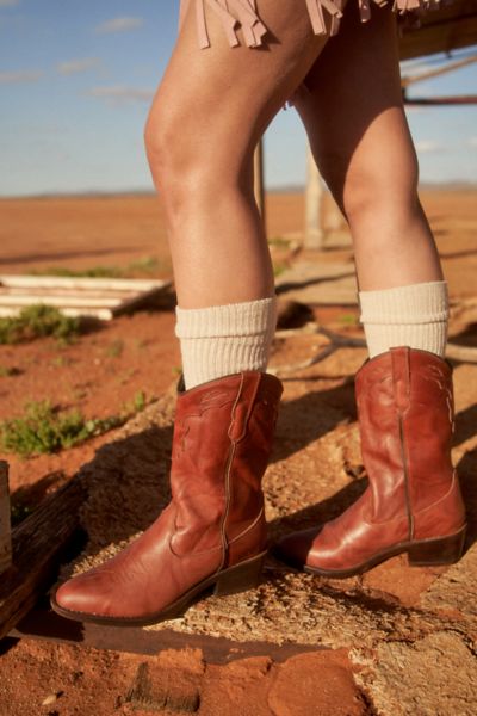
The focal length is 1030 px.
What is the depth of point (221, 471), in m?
1.263
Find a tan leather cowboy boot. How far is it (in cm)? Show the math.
Pixel: (194, 512)
Edge pixels: (125, 624), (276, 378)
Span in pixels = sqrt((276 - 125)^2 + (624 - 378)^2) = 289 px
Real span: about 35.5 cm
Depth = focal length * real span / span in pixels = 1030 * 35.5 / 289 = 126.5 cm
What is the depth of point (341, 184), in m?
1.380
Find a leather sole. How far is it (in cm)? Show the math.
Pixel: (181, 604)
Edge pixels: (57, 613), (260, 573)
Span in pixels = sqrt((260 - 57)^2 + (613 - 573)^2) = 207 px
Real span: about 26.0 cm
Depth = focal length * real span / span in pixels = 1030 * 26.0 / 207 = 129.4 cm
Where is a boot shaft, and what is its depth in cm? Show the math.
Pixel: (406, 431)
Edge pixels: (403, 347), (410, 536)
Span in pixels = sqrt((410 - 403)^2 + (536 - 347)^2) = 189 px
Real span: about 24.6 cm
Depth = focal length * real span / span in pixels = 1030 * 24.6 / 189 = 134.1 cm
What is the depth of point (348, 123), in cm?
134.5
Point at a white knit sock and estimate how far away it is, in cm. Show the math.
Pixel: (224, 338)
Edge pixels: (181, 355), (276, 319)
Span in pixels = sqrt((276 - 181)^2 + (355 - 319)^2) = 102 px
Real span: about 12.2 cm
Depth = focal length * real span / span in pixels = 1030 * 12.2 / 102 = 123.2 cm
